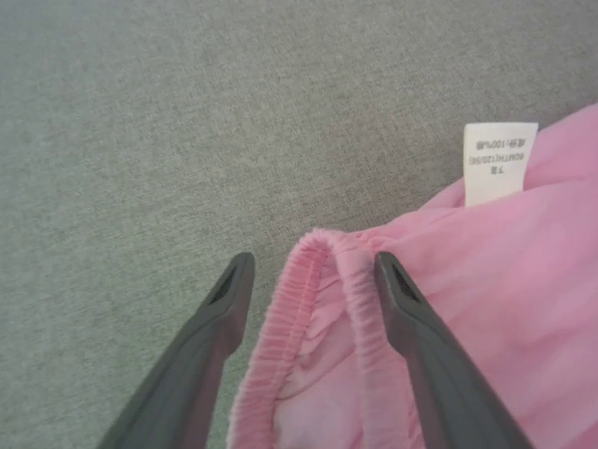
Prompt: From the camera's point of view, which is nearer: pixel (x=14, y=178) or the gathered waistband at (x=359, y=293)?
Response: That's the gathered waistband at (x=359, y=293).

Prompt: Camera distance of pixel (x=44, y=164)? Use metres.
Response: That's 0.137 m.

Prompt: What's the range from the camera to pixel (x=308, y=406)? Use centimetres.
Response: Close to 10.0 cm.

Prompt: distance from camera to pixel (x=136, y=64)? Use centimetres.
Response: That's 15.3 cm.

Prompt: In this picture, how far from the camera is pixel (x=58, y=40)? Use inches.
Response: About 6.4 in from the camera.

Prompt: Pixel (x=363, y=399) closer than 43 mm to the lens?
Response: no

